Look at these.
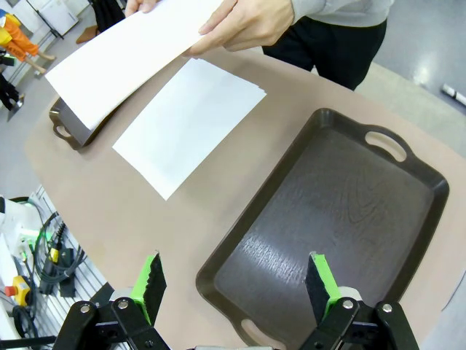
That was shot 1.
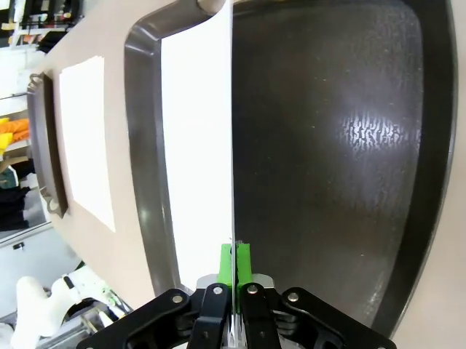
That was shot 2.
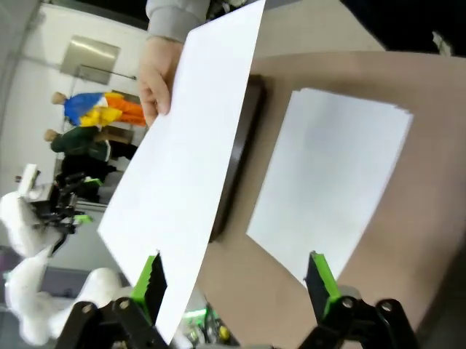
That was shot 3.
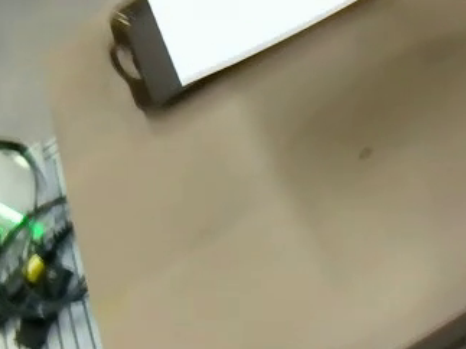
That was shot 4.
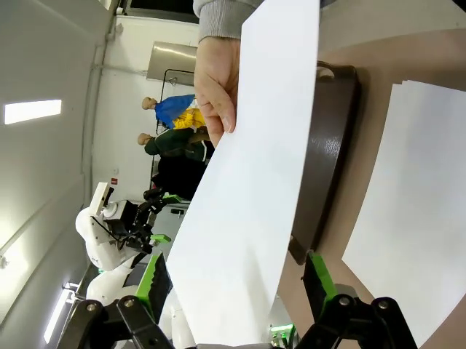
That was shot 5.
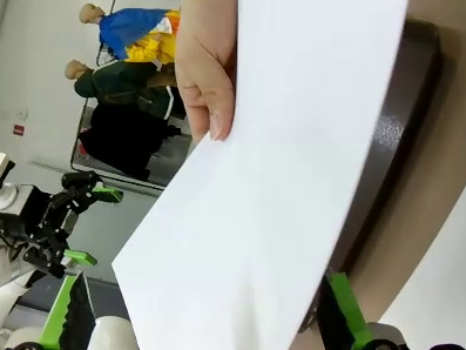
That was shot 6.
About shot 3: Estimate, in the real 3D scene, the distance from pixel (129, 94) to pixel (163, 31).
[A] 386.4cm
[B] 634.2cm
[A] 386.4cm
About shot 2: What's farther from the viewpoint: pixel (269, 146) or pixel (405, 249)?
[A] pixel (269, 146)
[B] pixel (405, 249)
[A] pixel (269, 146)
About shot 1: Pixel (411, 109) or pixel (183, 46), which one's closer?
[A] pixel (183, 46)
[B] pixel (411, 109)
[A] pixel (183, 46)
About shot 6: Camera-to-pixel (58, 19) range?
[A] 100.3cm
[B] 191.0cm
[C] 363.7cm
[C] 363.7cm
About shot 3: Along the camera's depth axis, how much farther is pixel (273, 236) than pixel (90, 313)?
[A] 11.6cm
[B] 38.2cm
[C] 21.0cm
[B] 38.2cm
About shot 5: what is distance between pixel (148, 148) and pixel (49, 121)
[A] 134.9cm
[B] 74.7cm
[A] 134.9cm
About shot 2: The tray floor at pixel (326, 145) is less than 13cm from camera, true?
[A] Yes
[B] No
[B] No
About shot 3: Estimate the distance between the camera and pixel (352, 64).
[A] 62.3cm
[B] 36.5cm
[B] 36.5cm
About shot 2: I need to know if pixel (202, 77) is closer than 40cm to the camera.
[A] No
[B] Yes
[B] Yes
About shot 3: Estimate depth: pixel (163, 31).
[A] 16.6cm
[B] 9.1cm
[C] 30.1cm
[C] 30.1cm
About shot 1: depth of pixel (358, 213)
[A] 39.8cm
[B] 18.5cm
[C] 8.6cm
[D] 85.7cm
[A] 39.8cm
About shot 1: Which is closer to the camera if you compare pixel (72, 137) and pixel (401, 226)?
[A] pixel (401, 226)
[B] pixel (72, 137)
[A] pixel (401, 226)
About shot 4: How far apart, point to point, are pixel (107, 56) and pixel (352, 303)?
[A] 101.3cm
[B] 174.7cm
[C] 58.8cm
[C] 58.8cm
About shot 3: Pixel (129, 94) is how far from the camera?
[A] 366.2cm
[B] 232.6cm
[A] 366.2cm
